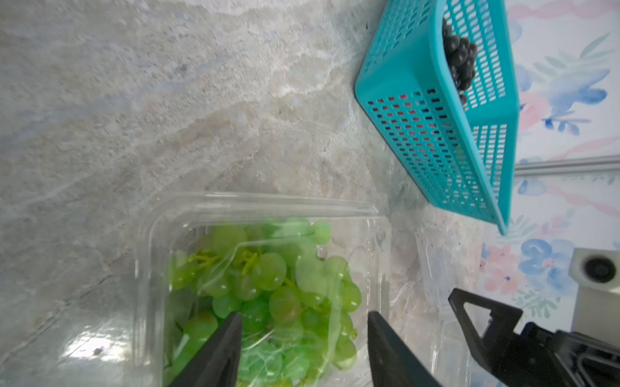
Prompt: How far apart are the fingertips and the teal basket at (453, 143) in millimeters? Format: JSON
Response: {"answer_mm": 232}

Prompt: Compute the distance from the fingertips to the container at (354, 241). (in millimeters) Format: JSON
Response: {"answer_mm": 175}

